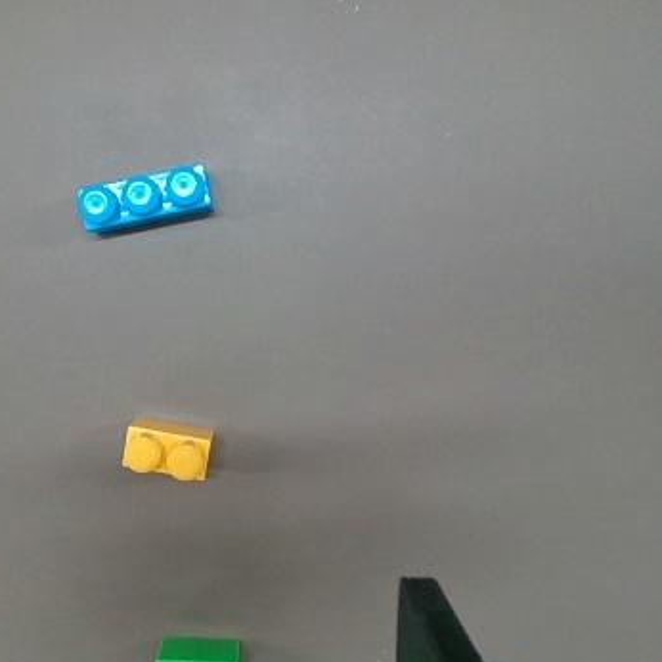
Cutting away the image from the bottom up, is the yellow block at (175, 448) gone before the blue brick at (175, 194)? yes
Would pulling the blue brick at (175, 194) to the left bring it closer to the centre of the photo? no
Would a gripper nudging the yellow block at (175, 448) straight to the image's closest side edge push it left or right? left
